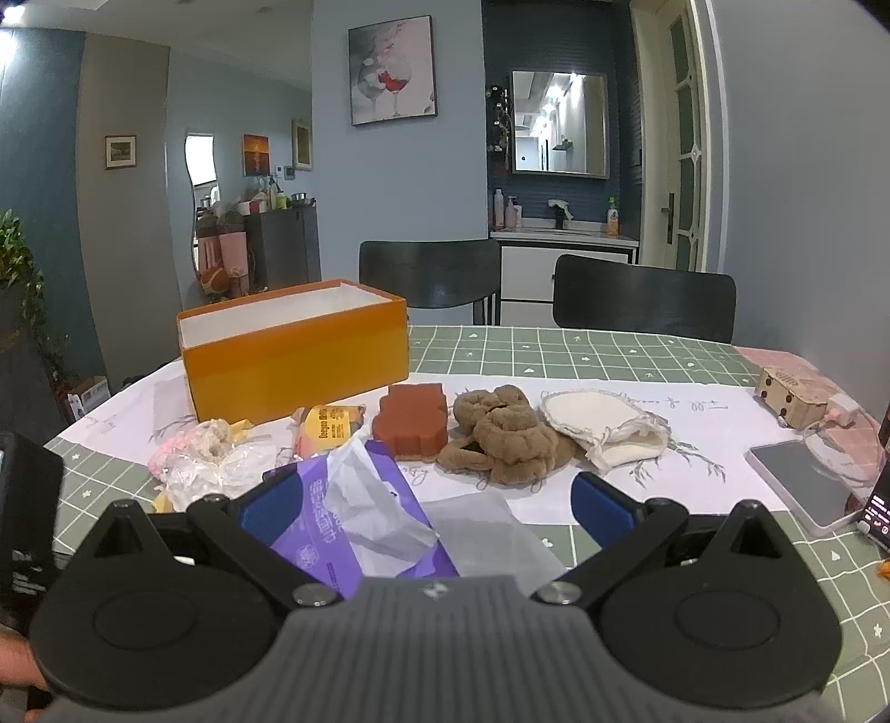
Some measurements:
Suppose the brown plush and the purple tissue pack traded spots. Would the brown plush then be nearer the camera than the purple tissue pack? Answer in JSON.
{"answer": "yes"}
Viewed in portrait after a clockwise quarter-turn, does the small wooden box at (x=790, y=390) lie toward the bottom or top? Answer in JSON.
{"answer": "bottom"}
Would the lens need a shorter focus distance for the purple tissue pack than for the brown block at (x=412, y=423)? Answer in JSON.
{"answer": "yes"}
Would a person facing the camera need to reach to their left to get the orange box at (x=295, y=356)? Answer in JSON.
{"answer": "no"}
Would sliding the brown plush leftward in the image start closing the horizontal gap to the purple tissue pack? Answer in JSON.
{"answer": "yes"}
